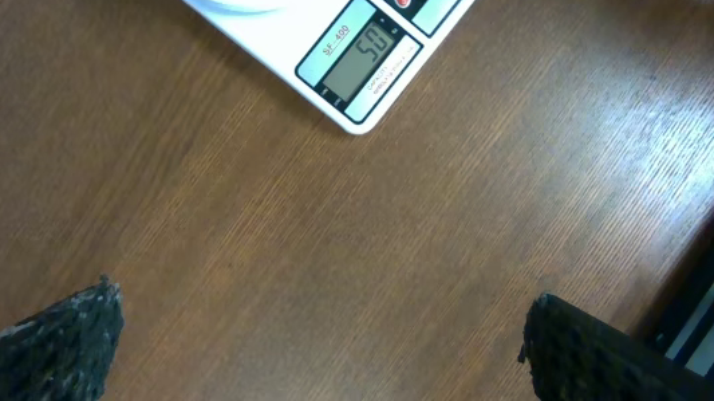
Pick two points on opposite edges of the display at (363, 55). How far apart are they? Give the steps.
Physical size ≈ 5.0 cm
Endpoints: (335, 91), (383, 31)
Size in the image = √((383 - 335)² + (91 - 31)²) = 77 px
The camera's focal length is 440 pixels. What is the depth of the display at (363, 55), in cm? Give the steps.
Distance from the camera = focal length × physical size / size in the image = 440 × 5.0 / 77 = 28.6 cm
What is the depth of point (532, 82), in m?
0.294
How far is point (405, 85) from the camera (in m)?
0.283
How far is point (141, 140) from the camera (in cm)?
30.3
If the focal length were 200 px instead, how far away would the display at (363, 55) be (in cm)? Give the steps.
Distance from the camera = focal length × physical size / size in the image = 200 × 5.0 / 77 = 13.0 cm
